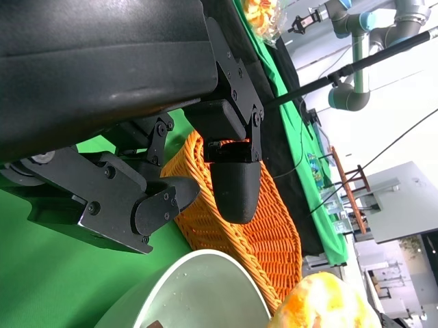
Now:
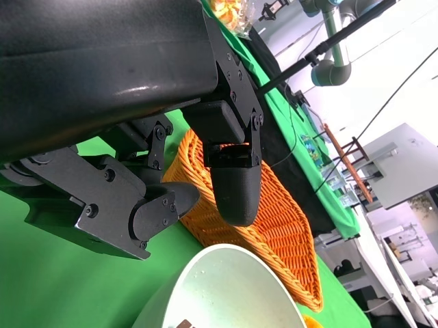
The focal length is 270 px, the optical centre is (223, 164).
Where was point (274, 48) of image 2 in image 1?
[297, 62]
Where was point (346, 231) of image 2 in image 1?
[334, 257]
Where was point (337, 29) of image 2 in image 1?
[363, 55]
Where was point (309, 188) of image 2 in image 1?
[306, 208]
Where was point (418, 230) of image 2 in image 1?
[402, 269]
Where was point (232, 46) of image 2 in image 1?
[257, 51]
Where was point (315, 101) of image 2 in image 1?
[327, 122]
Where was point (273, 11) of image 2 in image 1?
[303, 25]
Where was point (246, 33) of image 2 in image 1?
[273, 41]
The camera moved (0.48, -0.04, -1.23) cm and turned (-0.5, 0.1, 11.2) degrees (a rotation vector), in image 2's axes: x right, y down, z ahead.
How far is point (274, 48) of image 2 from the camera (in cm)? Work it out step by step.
In image 1: (297, 62)
Lens distortion: small
With the camera's turn undone = (297, 62) rotated by (0.5, -0.1, -11.2) degrees = (275, 47)
Disparity in x = 275 - 274 = 1 px, too small to triangulate
Depth: about 168.0 cm
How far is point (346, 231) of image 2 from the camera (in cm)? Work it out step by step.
In image 1: (334, 257)
Lens distortion: small
With the camera's turn undone = (334, 257) rotated by (0.5, -0.1, -11.2) degrees = (349, 231)
Disparity in x = 349 - 346 = 3 px, too small to triangulate
Depth: about 97.6 cm
